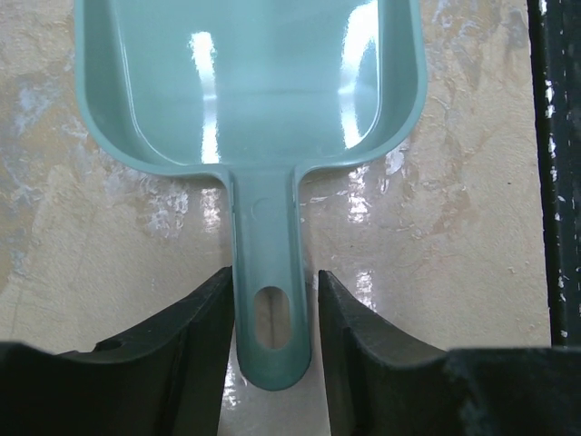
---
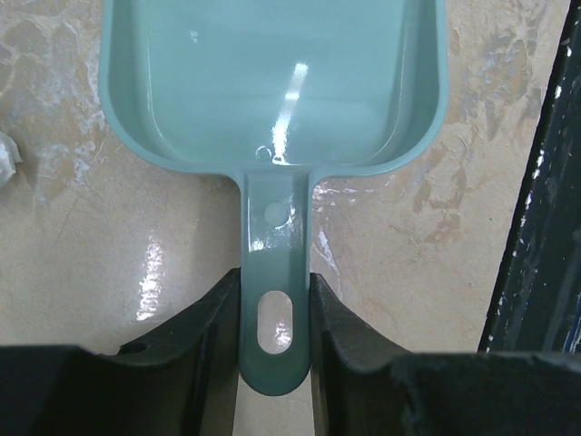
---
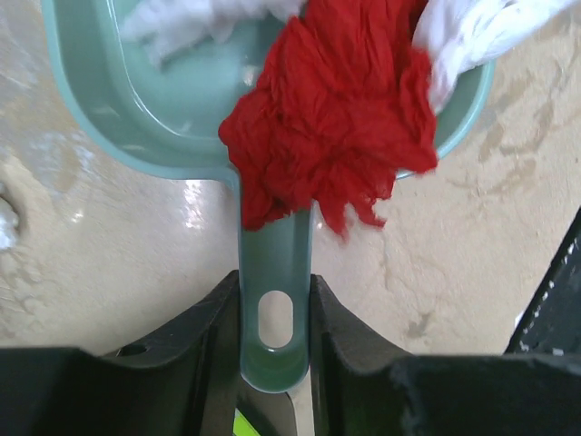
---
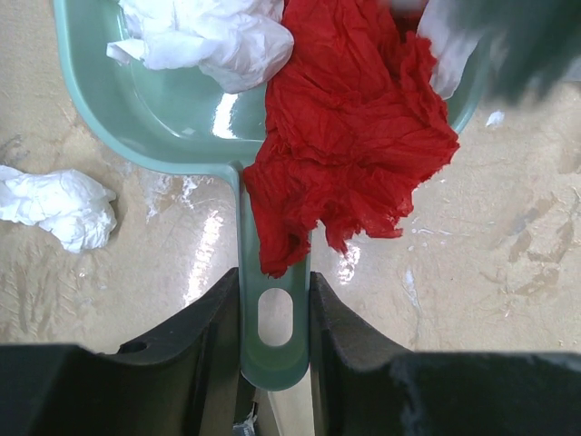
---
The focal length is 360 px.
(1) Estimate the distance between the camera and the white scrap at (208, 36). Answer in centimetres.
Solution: Approximately 9.4 centimetres.
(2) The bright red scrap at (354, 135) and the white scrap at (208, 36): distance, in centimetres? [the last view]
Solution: Approximately 4.8 centimetres.
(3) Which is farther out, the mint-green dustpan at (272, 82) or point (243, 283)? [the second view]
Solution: The mint-green dustpan at (272, 82).
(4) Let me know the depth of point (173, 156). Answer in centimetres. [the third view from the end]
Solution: Approximately 15.7 centimetres.
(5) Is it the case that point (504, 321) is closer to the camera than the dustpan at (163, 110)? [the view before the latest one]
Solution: No.
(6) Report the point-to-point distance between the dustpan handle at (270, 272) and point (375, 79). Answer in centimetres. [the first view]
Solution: Approximately 10.3 centimetres.
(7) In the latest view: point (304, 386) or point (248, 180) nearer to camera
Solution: Point (248, 180).
